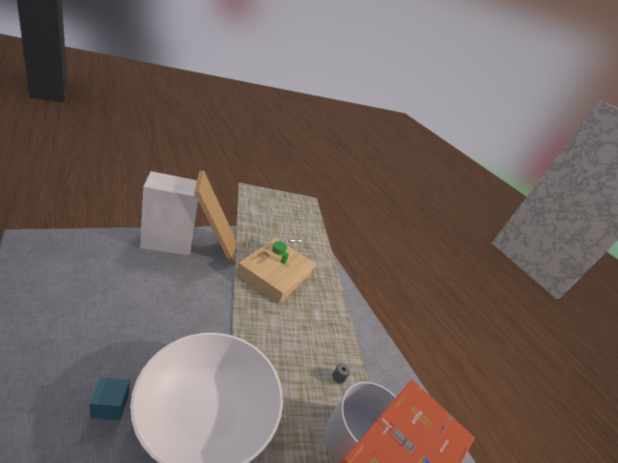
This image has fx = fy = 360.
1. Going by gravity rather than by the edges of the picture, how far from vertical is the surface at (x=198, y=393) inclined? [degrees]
approximately 90 degrees
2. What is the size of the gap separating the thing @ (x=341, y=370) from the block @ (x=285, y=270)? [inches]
approximately 5.7 inches
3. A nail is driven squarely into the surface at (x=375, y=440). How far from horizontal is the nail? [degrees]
approximately 90 degrees
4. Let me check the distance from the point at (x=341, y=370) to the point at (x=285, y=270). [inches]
approximately 8.0 inches
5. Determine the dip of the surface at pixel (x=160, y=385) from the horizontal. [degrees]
approximately 41 degrees
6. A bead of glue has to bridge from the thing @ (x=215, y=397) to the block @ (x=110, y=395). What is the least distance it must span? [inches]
approximately 0.6 inches
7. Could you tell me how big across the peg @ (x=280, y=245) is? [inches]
approximately 1.1 inches
